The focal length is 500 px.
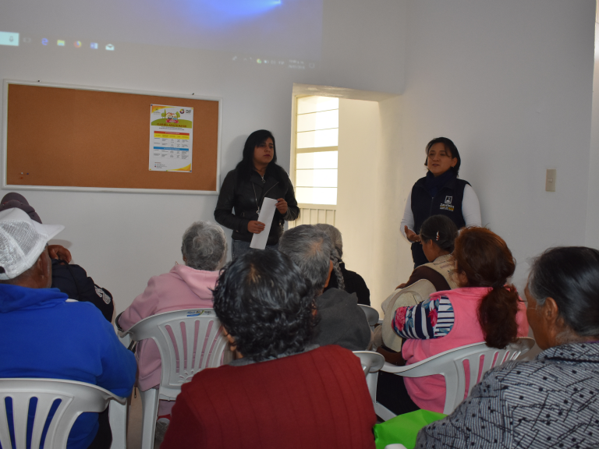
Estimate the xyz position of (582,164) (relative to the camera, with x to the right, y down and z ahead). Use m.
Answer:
(1.54, -0.33, 2.67)

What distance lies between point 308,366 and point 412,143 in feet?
11.8

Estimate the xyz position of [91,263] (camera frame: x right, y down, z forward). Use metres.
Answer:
(-1.50, 0.28, 3.66)

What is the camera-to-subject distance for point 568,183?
2.78m

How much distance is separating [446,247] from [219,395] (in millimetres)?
1731

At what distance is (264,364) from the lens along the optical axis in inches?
38.3

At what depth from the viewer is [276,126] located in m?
3.98

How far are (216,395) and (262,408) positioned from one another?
87 mm

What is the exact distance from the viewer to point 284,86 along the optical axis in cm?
397

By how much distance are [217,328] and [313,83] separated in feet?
8.56

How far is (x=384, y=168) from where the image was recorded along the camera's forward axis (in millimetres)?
4774

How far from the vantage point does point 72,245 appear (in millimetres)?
3620

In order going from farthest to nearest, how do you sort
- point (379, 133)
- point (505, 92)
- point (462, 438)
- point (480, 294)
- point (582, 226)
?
point (379, 133), point (505, 92), point (582, 226), point (480, 294), point (462, 438)

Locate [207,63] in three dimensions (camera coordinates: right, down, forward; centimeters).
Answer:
(-69, -121, 380)

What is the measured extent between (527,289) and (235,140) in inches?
118

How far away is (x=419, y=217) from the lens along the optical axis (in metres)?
3.72

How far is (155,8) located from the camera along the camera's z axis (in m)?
3.65

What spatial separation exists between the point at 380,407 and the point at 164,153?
2559 mm

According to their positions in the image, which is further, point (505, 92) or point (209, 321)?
point (505, 92)

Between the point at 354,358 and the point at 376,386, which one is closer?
the point at 354,358

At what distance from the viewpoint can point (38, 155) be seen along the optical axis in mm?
3509

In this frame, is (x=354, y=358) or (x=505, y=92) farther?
(x=505, y=92)

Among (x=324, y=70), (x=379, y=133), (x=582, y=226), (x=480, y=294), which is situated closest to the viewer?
(x=480, y=294)
